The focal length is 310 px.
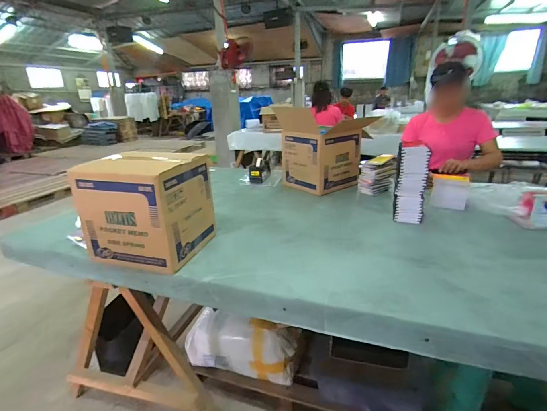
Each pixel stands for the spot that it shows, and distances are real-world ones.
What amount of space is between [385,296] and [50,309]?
2.05 meters

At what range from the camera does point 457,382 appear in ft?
3.55

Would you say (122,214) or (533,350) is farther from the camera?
(122,214)

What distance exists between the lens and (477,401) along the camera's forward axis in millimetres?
1062

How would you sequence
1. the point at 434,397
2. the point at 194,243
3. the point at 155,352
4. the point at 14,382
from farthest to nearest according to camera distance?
the point at 14,382 > the point at 155,352 > the point at 434,397 > the point at 194,243

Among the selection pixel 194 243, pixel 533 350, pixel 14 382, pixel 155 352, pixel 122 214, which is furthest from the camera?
pixel 14 382

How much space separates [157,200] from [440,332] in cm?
73.9

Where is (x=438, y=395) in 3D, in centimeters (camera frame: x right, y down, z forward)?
(59.8, 69.0, 111.9)

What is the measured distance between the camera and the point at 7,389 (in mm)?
1480

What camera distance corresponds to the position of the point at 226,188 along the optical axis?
162.4cm

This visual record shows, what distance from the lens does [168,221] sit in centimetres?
84.7

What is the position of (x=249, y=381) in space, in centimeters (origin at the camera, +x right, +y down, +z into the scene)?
(-10.5, 77.4, 135.9)

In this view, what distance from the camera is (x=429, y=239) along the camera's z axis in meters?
1.08

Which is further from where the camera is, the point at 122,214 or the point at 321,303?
the point at 122,214

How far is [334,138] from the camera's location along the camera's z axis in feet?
4.79

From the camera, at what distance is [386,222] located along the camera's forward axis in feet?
4.02

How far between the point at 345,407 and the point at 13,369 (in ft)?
5.31

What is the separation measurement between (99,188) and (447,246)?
1.11m

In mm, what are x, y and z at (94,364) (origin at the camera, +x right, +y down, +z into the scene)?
(-844, 753, 1458)

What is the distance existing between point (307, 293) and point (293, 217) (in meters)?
0.60

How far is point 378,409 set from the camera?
1213 millimetres

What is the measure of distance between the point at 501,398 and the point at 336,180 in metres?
1.20

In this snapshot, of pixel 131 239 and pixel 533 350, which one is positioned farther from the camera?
pixel 131 239
